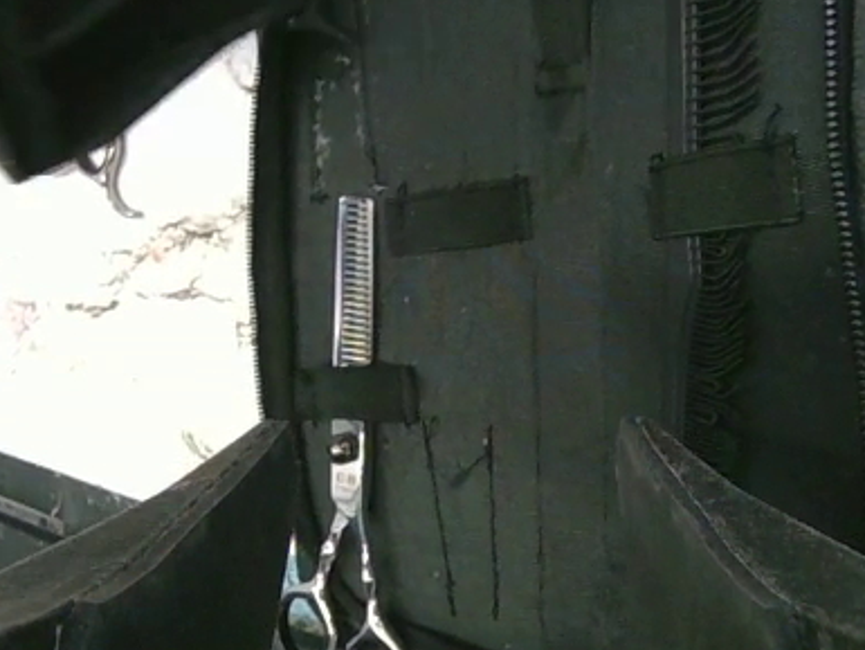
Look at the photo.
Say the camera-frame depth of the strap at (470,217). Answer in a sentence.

From the lens, the strap at (470,217) is about 23.4 cm away.

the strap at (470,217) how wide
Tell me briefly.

The strap at (470,217) has a width of 1.6 cm.

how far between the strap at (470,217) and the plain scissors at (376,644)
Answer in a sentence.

The vector from the strap at (470,217) to the plain scissors at (376,644) has a length of 12.6 cm.

